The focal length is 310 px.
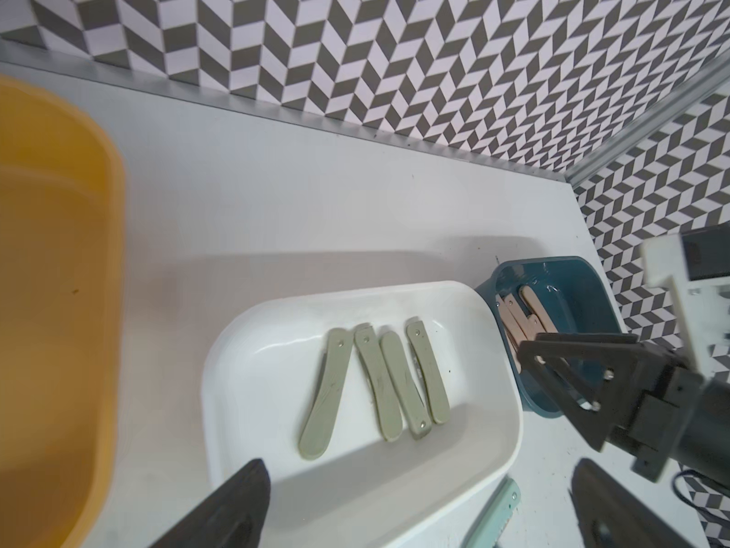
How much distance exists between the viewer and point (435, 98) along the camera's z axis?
411 mm

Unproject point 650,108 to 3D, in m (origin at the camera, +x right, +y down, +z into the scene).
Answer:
(0.524, -0.287, 0.514)

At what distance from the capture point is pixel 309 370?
0.274 meters

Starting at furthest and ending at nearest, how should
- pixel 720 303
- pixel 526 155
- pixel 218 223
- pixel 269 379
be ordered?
pixel 526 155
pixel 218 223
pixel 269 379
pixel 720 303

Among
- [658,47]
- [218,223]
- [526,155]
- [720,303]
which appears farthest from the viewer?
[526,155]

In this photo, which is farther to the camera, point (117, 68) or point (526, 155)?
point (526, 155)

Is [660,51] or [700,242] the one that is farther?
[660,51]

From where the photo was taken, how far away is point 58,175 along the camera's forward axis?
0.244 m

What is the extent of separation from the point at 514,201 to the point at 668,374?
409 millimetres

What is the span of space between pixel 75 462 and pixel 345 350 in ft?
0.592

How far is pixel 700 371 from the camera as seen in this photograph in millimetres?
157

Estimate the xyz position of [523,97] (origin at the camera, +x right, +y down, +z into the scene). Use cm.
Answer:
(23.5, -24.3, 43.8)

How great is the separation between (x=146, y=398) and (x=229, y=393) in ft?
0.162

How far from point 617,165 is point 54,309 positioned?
2.798 feet

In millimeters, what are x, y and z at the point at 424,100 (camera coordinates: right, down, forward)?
(83, -213, 410)

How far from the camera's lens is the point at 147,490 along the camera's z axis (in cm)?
20.8

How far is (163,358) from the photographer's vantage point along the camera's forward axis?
237mm

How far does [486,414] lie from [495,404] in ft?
0.054

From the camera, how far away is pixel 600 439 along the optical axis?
17.0 centimetres

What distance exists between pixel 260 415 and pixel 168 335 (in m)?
0.087

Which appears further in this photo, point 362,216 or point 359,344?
point 362,216

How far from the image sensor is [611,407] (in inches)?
6.60

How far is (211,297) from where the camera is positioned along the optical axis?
0.872ft
